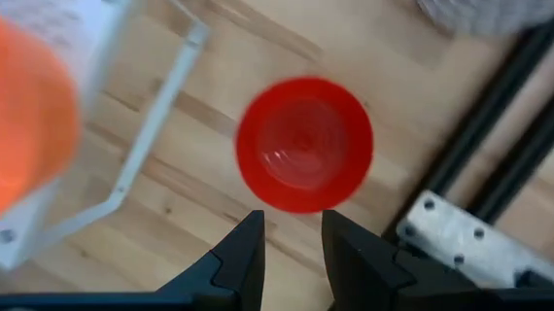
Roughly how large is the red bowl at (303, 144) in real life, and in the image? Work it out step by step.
Real size: about 12.7 cm
Edges: (235, 145), (372, 145)
Size in the image = 372 - 235 = 137 px
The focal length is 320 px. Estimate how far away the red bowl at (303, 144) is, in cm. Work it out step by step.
Distance from the camera = focal length * real size / size in the image = 320 * 12.7 / 137 = 29.7 cm
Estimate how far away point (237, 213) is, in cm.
33.5
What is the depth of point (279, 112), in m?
0.31
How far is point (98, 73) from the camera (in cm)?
19.0
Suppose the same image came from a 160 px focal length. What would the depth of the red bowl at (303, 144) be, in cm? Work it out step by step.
Distance from the camera = focal length * real size / size in the image = 160 * 12.7 / 137 = 14.8 cm
